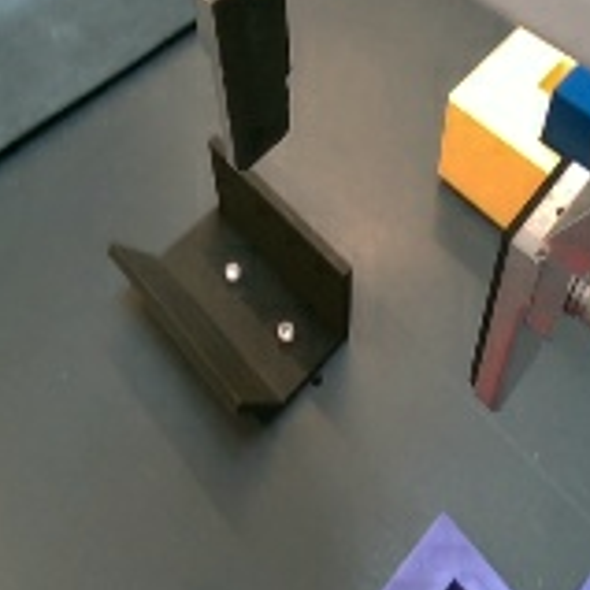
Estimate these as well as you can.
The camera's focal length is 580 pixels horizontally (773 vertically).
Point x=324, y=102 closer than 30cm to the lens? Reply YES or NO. NO
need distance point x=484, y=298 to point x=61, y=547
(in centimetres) 27.1cm
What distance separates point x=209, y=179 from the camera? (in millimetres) 431mm
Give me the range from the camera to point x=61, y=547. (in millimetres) 306mm
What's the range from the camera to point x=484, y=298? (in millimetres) 366mm
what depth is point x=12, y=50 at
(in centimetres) 45.2cm
